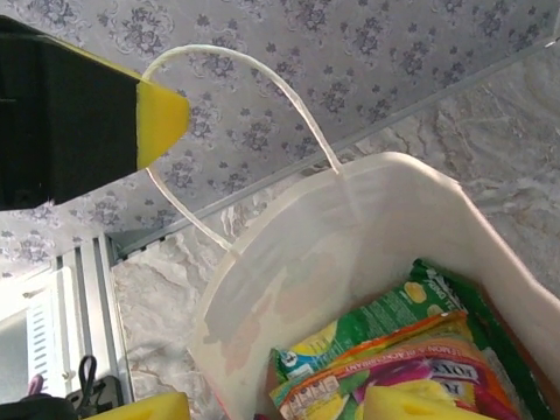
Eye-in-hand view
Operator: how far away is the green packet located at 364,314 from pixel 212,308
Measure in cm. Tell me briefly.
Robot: 12.5 centimetres or so.
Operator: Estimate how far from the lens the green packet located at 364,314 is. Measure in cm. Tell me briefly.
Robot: Around 31.4 centimetres.
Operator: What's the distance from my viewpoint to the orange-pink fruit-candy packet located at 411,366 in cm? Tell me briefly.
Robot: It's roughly 25.5 centimetres from the lens.
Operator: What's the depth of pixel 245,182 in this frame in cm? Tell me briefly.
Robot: 67.1 centimetres or so.
